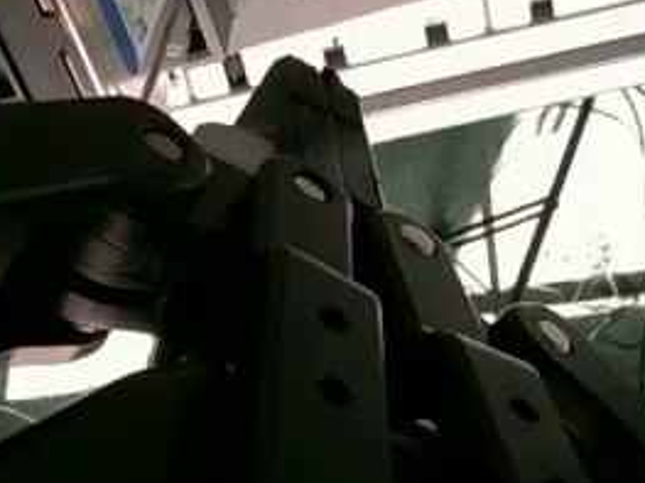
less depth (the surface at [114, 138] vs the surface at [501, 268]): surface at [114, 138]
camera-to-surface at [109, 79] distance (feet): 0.8
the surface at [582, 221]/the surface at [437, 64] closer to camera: surface at [437, 64]
